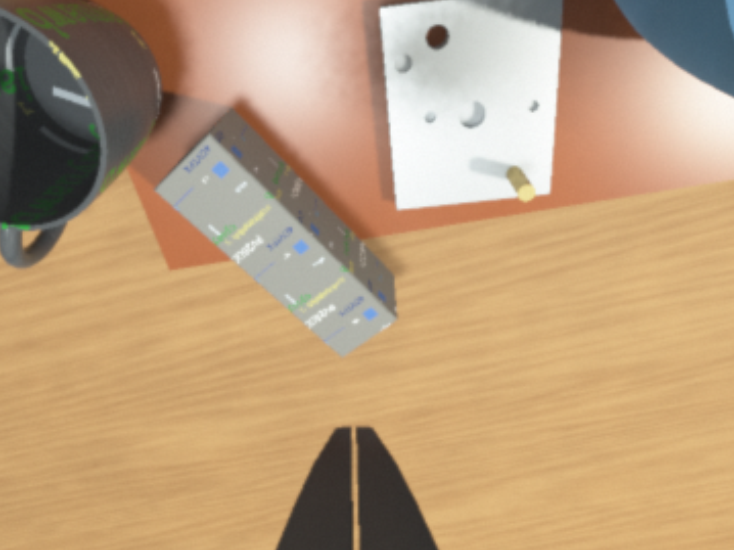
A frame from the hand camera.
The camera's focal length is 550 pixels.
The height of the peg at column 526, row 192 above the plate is 3 centimeters.
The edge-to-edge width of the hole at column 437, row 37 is 1 centimeter.
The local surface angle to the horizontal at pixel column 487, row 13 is 0°.
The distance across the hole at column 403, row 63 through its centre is 1 centimeter.
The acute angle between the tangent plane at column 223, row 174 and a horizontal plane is 0°.
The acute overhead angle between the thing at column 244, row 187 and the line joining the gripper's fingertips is 49°.
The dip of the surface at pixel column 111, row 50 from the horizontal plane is 87°.
